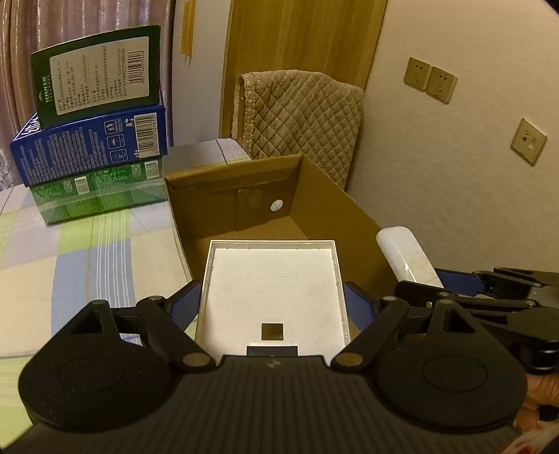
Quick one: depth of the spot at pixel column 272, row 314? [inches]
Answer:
The depth is 6 inches.
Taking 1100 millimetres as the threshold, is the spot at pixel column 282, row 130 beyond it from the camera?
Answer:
no
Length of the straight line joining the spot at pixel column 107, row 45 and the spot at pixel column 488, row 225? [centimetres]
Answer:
It comes to 89 centimetres.
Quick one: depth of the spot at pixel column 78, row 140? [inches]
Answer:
I'd estimate 12 inches.
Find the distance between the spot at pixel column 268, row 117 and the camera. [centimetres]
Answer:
Maybe 62 centimetres.
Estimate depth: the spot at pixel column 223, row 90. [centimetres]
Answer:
Roughly 58 centimetres.
